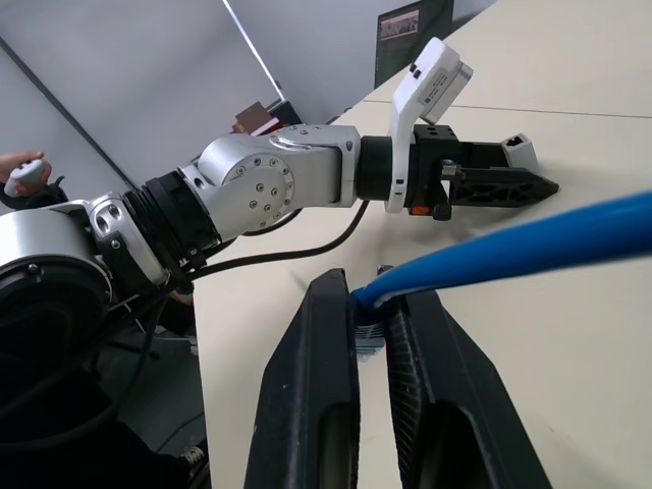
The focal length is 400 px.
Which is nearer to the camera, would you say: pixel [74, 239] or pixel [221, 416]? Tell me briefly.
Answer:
Pretty sure it's pixel [74, 239].
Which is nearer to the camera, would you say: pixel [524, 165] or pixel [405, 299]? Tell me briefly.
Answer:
Pretty sure it's pixel [405, 299].
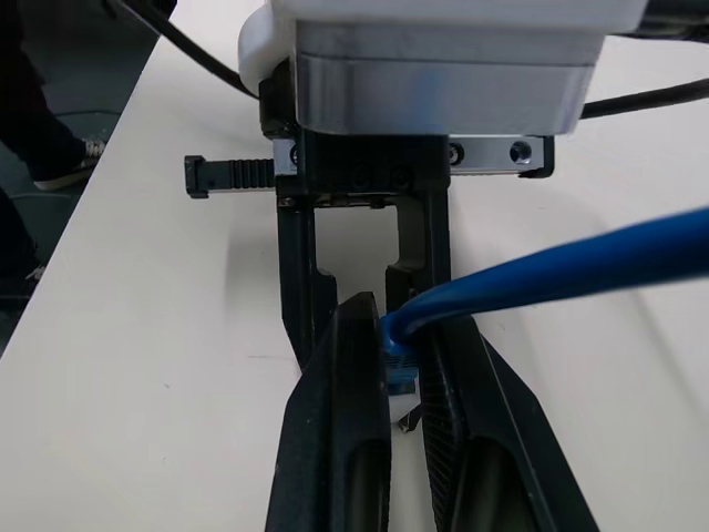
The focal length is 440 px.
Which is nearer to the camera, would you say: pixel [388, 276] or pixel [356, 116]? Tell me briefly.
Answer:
Pretty sure it's pixel [356, 116].
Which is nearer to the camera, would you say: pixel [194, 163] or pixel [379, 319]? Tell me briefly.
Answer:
Pretty sure it's pixel [379, 319].
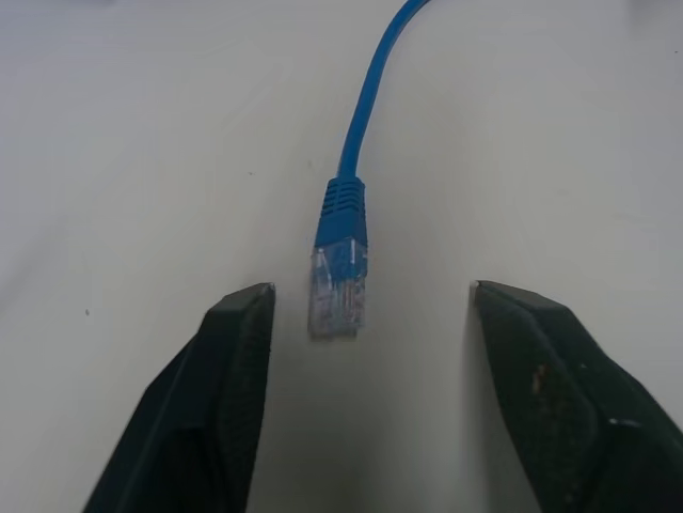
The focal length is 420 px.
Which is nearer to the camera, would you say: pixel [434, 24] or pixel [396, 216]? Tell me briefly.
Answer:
Pretty sure it's pixel [396, 216].
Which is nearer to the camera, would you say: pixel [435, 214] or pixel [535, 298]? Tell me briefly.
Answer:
Pretty sure it's pixel [535, 298].
